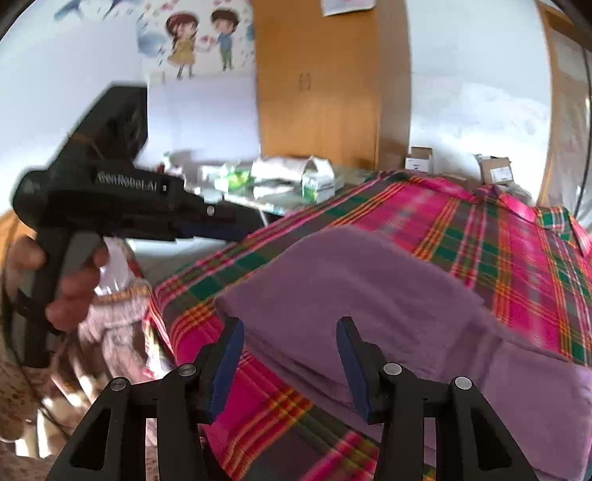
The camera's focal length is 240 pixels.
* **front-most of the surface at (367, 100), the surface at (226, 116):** surface at (367, 100)
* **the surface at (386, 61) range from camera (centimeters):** 88.9
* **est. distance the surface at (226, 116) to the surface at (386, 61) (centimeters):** 95.1
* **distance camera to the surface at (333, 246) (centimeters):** 28.9
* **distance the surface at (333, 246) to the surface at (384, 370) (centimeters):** 22.1
